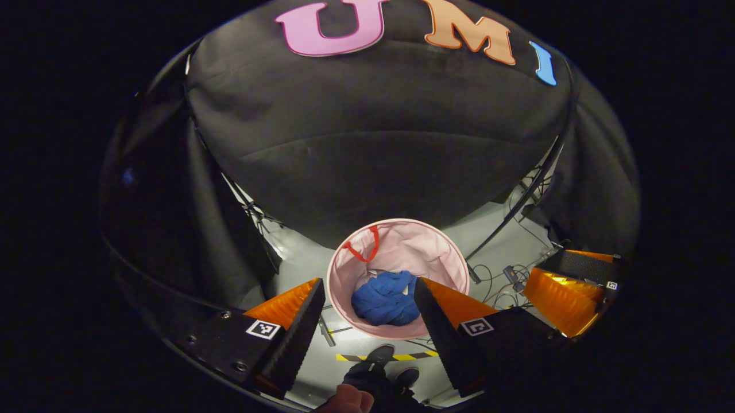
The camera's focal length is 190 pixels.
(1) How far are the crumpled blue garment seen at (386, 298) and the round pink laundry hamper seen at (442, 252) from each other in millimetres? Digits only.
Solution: 291
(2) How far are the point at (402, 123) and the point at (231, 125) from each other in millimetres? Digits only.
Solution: 509
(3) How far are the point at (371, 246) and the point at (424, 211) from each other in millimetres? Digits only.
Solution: 304
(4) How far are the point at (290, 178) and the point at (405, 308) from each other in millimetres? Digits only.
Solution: 664
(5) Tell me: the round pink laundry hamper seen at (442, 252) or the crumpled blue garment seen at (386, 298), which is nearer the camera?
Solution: round pink laundry hamper
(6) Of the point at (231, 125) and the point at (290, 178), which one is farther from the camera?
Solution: point at (290, 178)
